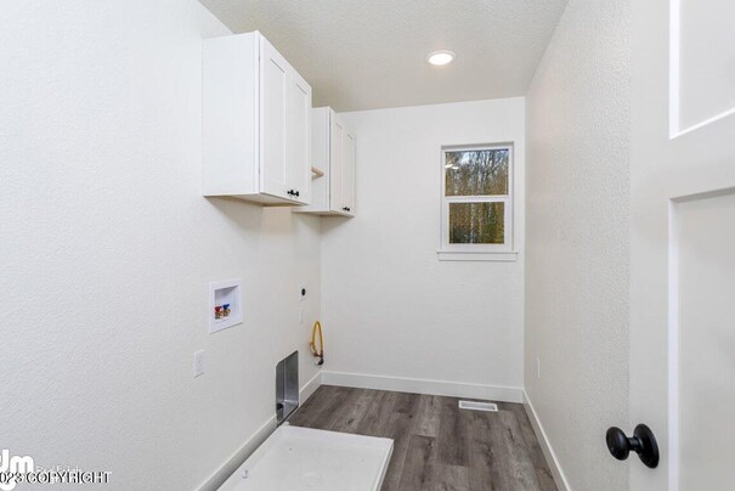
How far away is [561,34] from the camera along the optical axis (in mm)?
1775

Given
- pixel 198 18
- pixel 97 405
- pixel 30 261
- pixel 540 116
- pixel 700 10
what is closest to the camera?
pixel 700 10

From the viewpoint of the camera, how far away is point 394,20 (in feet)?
5.94

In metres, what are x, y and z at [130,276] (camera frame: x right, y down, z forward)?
(-0.93, 0.12, 1.31)

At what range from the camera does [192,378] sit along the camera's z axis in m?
1.62

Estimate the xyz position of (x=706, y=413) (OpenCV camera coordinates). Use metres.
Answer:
(0.52, 0.26, 0.52)

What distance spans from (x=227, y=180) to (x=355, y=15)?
1118mm

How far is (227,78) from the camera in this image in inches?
64.1

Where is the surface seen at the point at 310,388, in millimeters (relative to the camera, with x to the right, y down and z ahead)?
(-497, 1239, 2923)

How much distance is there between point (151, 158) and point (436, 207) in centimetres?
218

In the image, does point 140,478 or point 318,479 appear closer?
point 140,478

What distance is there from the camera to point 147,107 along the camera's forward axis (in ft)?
4.54

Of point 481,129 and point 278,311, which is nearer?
point 278,311

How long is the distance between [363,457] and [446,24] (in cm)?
256

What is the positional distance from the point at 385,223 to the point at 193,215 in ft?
5.82

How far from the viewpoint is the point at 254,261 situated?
209cm

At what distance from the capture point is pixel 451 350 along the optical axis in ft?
9.64

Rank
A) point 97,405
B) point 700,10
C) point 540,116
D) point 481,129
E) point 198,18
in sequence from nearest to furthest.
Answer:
1. point 700,10
2. point 97,405
3. point 198,18
4. point 540,116
5. point 481,129

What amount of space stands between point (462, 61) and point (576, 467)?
2400mm

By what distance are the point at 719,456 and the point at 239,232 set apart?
1960 mm

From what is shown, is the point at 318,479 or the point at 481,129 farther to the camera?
the point at 481,129

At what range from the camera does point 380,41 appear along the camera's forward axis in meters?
2.02

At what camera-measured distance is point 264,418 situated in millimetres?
2220
